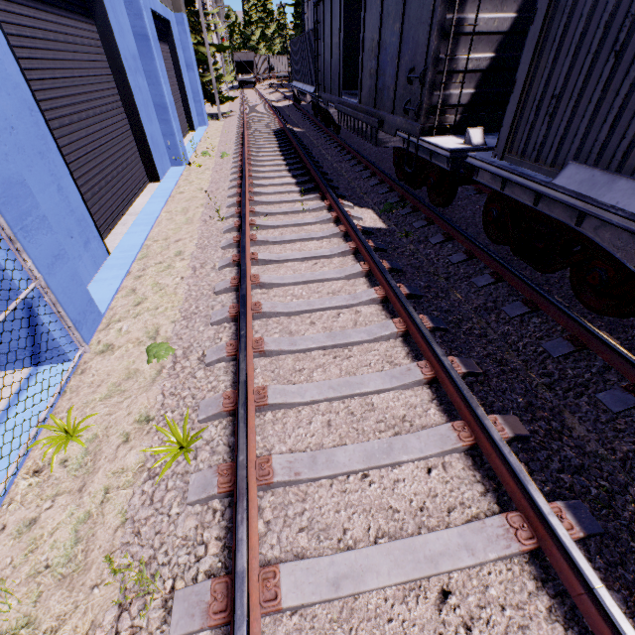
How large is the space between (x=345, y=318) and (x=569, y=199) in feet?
9.73

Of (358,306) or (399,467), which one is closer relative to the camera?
(399,467)

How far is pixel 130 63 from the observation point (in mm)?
8789

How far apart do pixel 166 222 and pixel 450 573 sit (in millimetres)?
8058

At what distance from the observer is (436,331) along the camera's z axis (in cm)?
407

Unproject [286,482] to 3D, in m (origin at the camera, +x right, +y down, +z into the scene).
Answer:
(-0.26, 1.36, 2.61)

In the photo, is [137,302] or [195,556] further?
[137,302]

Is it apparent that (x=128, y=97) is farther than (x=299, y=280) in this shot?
Yes

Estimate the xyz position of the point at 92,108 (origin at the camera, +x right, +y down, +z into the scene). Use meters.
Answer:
(-4.95, -4.60, 6.99)

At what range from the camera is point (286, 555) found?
2.27 m

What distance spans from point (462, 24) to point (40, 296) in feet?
24.9

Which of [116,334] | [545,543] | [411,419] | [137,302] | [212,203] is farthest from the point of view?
[212,203]

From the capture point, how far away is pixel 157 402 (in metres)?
3.48

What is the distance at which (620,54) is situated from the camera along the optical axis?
318 cm

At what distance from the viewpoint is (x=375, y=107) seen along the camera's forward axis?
8477 mm

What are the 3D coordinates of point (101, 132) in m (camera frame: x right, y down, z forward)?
(-4.93, -4.23, 7.25)

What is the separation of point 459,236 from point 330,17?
10.7m

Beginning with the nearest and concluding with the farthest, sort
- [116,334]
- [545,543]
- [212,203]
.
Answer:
[545,543] → [116,334] → [212,203]

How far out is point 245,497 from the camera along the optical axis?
7.55ft

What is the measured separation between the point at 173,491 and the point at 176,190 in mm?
9169

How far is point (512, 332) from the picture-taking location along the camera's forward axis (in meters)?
4.15

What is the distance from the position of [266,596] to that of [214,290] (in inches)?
152

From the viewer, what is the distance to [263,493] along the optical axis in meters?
2.61
